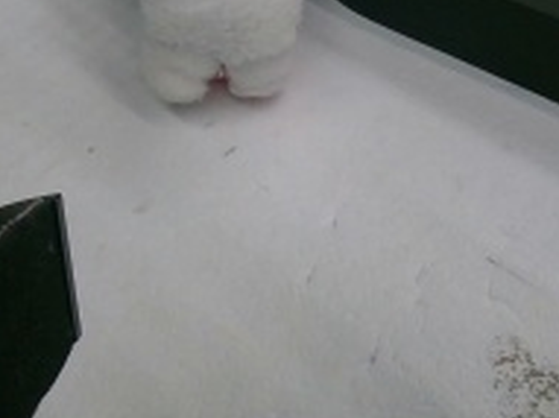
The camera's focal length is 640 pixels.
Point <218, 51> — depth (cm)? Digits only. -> 18.8
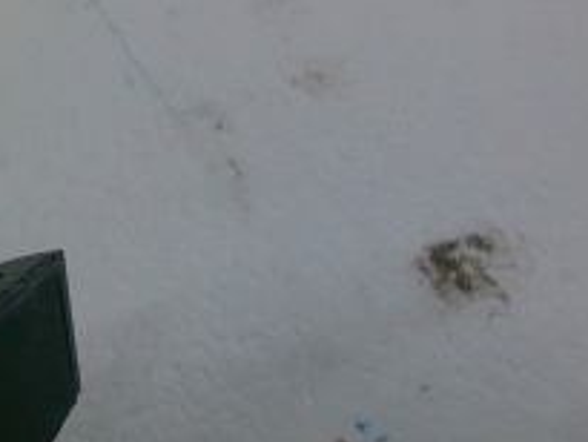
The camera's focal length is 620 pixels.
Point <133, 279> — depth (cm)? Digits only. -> 14.7
